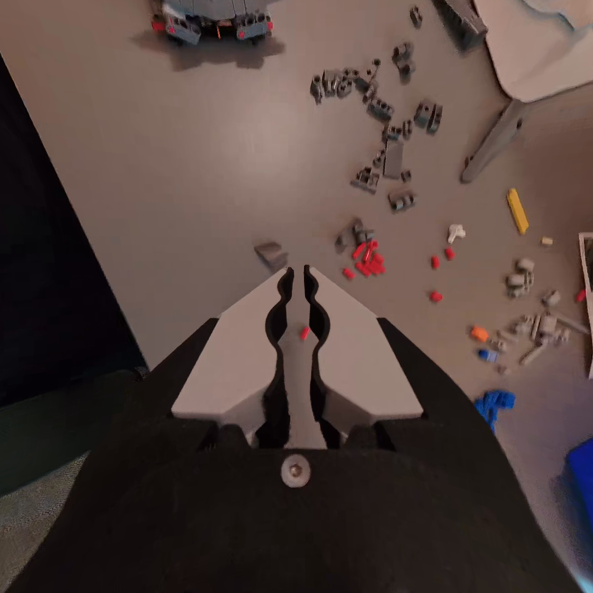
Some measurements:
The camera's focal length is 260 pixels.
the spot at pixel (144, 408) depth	65 millimeters
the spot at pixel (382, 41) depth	222 millimeters
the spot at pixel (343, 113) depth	217 millimeters
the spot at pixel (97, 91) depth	185 millimeters
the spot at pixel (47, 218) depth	202 millimeters
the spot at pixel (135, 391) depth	69 millimeters
